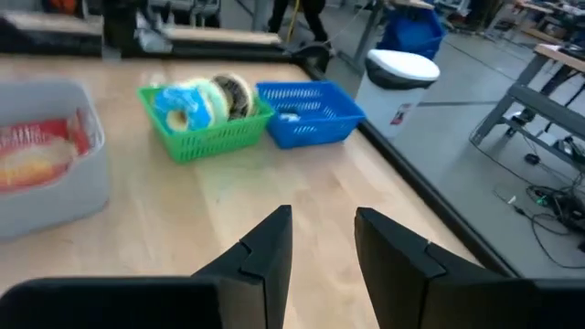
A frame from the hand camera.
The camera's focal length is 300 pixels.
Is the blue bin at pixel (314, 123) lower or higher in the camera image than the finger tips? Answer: Higher
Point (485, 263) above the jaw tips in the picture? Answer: No
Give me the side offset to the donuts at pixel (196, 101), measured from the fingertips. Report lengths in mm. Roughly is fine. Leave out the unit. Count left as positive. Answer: 128
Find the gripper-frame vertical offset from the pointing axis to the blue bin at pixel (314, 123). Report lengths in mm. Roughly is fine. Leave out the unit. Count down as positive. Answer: 37
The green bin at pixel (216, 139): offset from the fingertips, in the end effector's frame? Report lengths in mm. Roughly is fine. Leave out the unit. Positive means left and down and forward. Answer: 112, 45, 272
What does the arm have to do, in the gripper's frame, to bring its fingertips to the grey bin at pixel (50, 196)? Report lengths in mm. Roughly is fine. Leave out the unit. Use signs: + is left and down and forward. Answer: 223, 58, 132
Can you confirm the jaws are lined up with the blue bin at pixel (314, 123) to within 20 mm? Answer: No
